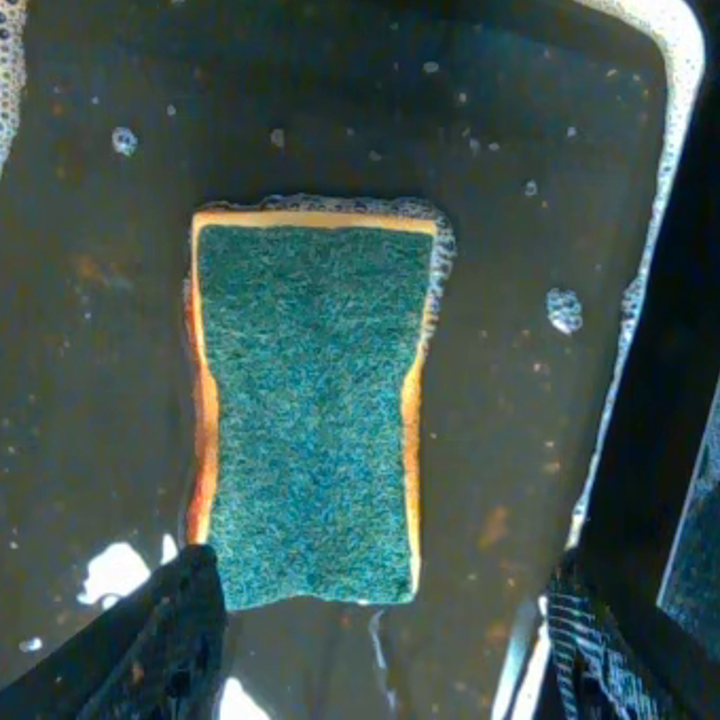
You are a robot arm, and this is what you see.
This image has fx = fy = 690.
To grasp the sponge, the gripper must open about 4.9 cm.
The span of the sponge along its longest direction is 9.5 cm.
